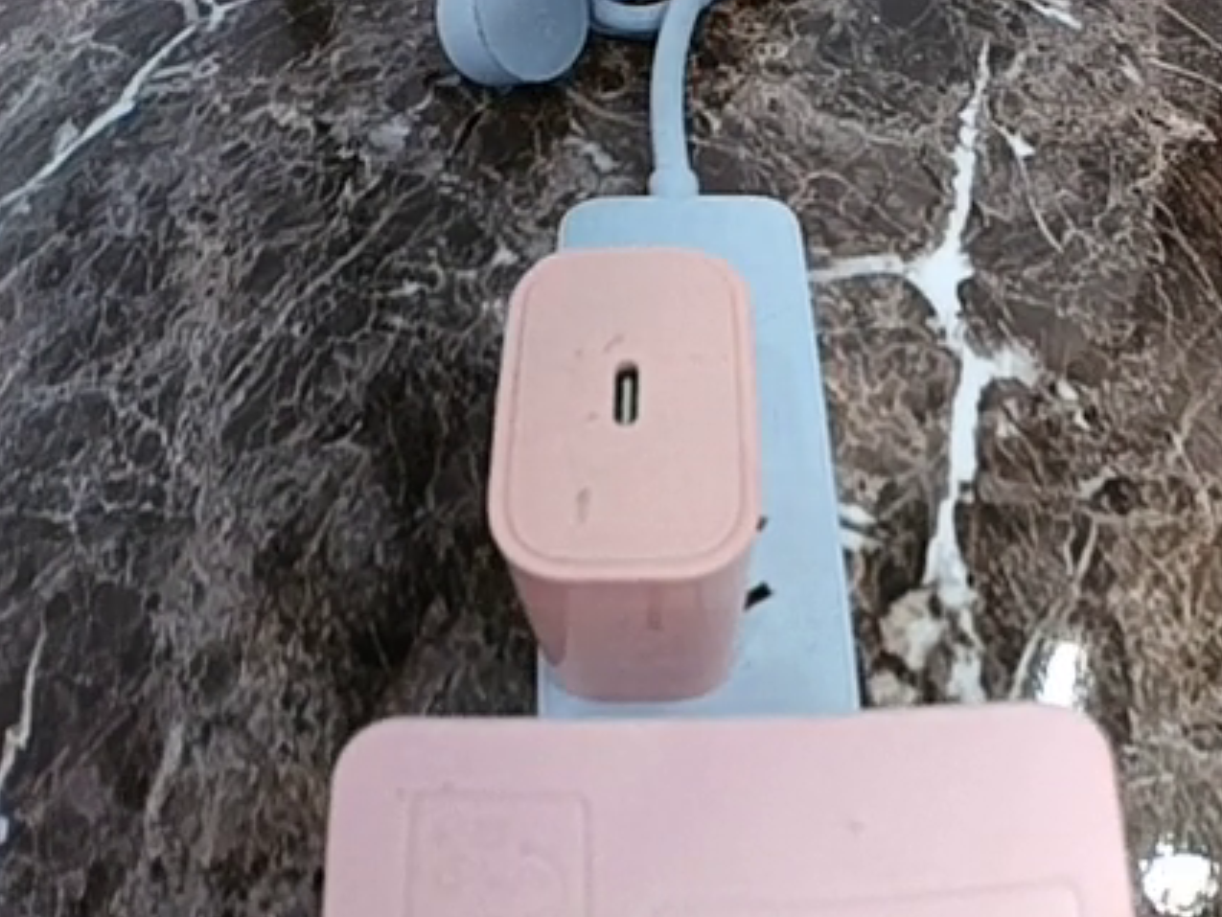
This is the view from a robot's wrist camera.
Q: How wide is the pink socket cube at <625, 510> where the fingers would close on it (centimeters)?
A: I'd say 2.7 centimeters.
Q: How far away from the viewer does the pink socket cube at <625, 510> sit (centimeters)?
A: It's about 9.8 centimeters away.
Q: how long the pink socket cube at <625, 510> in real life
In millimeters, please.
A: It's about 53 millimeters long.
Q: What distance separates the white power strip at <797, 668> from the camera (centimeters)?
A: Roughly 13.0 centimeters from the viewpoint.
